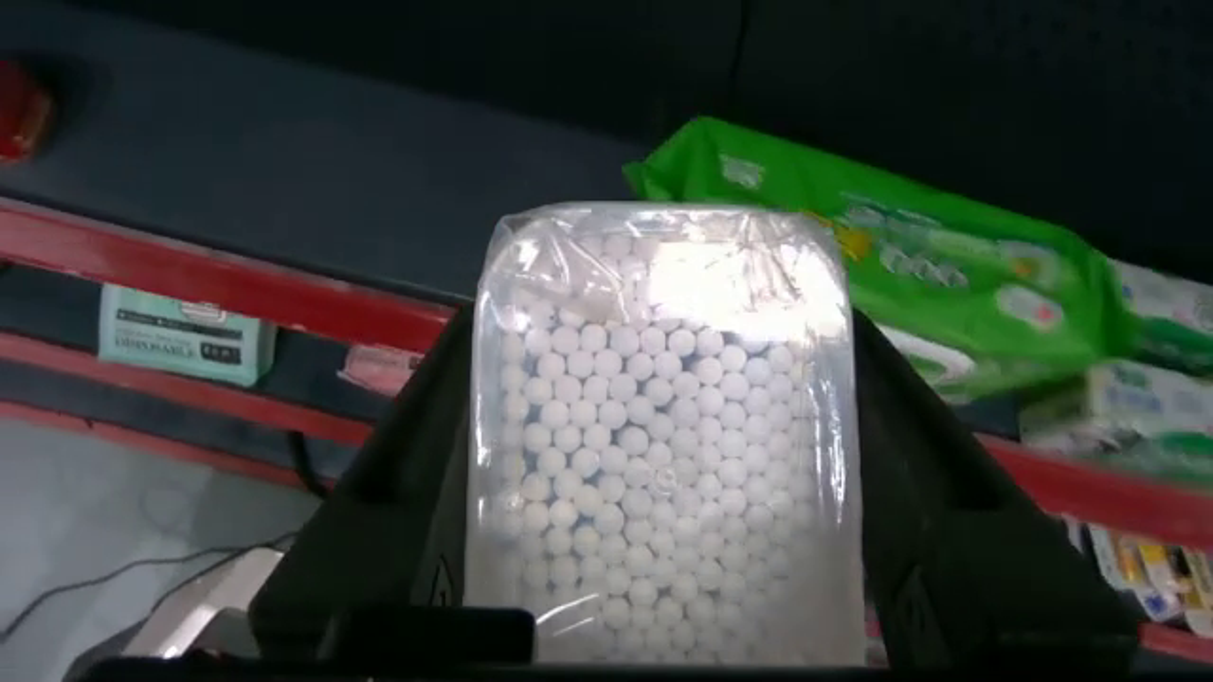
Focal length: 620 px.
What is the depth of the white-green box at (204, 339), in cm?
70.1
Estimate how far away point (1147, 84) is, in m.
0.43
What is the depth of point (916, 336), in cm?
25.6
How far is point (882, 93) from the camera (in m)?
0.43
